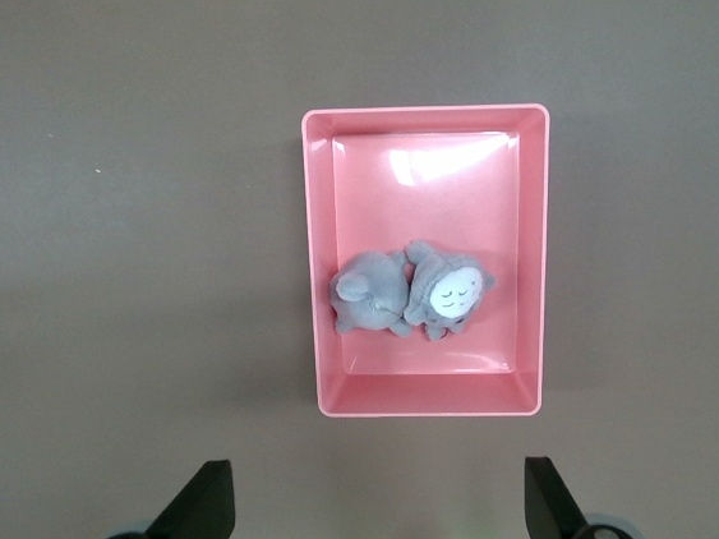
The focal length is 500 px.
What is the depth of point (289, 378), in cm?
64.0
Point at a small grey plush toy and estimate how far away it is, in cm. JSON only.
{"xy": [450, 284], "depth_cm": 53.6}
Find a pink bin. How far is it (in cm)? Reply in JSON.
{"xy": [452, 176], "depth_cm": 58.3}
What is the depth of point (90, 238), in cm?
61.2
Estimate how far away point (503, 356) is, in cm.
62.6
